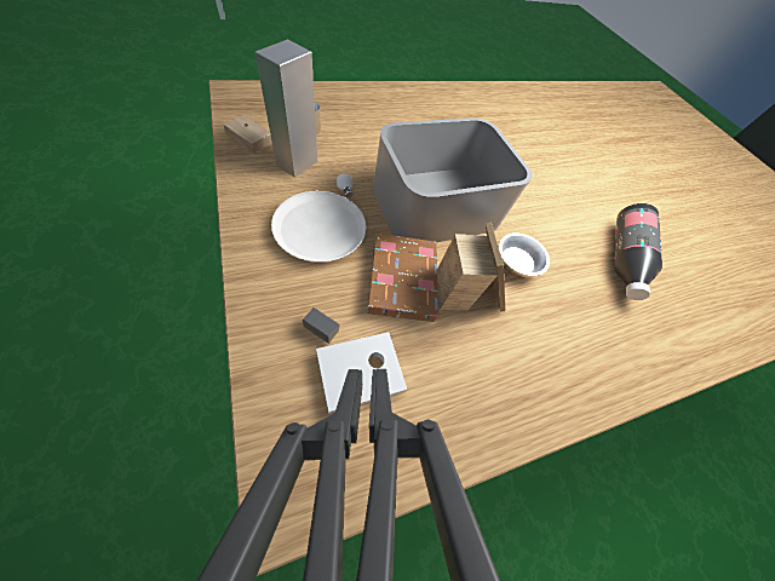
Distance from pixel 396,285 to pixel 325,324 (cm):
11.8 cm
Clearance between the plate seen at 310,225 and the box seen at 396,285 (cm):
1.8 cm
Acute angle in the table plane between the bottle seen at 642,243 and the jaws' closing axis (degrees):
64 deg
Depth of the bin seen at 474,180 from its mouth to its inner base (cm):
10.3 cm
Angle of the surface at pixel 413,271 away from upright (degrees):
90 deg
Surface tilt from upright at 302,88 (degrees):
0 deg
